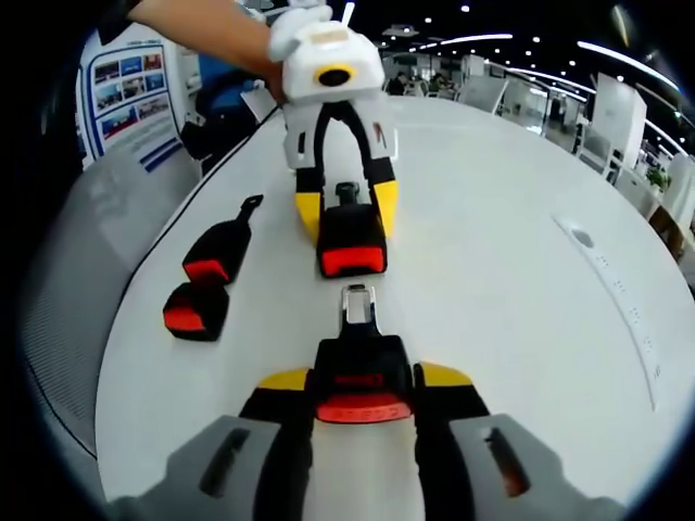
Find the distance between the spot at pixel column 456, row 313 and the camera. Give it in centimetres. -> 15 cm.
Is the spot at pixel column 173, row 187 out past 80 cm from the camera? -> Yes.
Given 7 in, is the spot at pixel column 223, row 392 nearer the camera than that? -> Yes.
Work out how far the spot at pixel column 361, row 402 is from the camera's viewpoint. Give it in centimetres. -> 9 cm.
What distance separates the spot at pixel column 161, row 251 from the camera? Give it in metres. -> 0.23 m.
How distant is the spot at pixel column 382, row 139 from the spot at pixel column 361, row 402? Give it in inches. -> 7 in.
